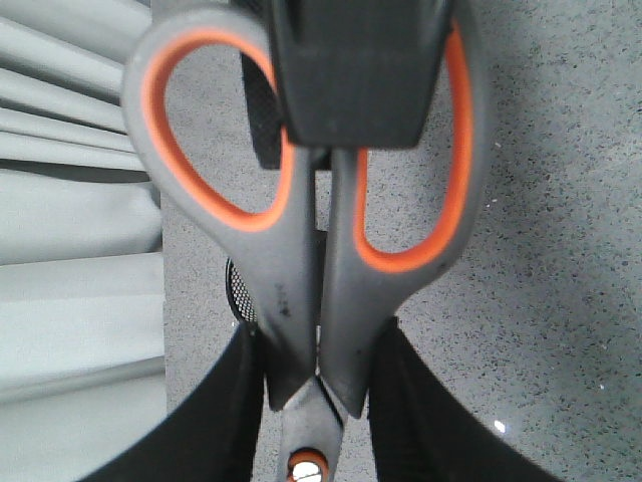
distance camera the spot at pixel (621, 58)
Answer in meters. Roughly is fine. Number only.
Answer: 0.33
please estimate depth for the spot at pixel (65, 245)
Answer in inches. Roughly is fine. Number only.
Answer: 22
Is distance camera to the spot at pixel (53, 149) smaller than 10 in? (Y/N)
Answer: N
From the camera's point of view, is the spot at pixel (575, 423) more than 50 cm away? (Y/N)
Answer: N
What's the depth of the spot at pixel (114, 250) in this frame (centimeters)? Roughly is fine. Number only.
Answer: 61
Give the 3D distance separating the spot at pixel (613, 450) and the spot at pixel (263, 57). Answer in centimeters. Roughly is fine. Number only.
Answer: 33
